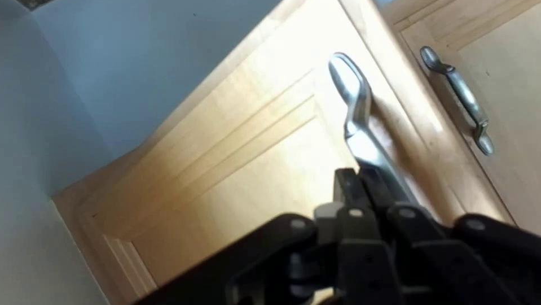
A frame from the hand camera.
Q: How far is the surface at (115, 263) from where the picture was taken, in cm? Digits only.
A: 39.3
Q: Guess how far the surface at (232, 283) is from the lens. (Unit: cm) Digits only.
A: 9.5
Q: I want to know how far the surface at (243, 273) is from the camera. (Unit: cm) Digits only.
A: 9.8
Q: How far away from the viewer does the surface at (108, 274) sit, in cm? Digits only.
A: 41.1
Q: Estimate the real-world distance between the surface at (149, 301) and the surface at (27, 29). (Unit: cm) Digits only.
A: 75.8
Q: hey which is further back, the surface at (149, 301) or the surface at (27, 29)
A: surface at (27, 29)
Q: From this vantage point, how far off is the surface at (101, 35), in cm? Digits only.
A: 77.8
